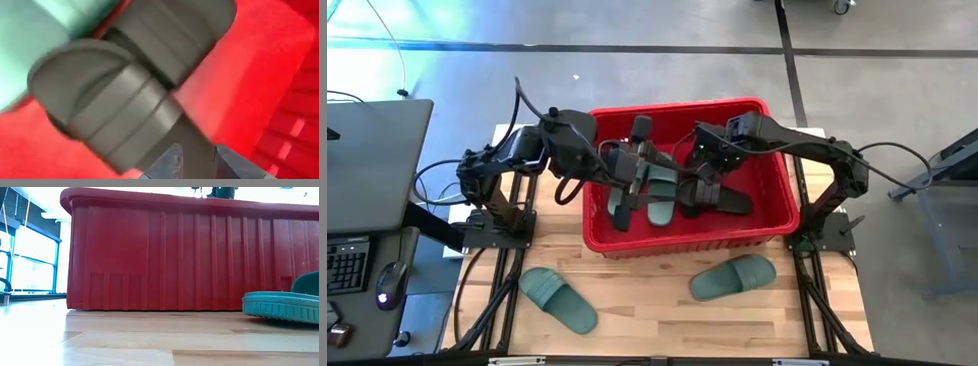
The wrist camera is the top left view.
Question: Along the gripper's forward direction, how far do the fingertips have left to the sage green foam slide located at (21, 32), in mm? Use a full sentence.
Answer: In the gripper's forward direction, the gap from the tips to the sage green foam slide located at (21, 32) measures 166 mm.

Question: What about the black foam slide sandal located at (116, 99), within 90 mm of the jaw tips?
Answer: No.

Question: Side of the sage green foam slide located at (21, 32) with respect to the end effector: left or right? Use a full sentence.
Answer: To reach the sage green foam slide located at (21, 32), the hand has to go left.

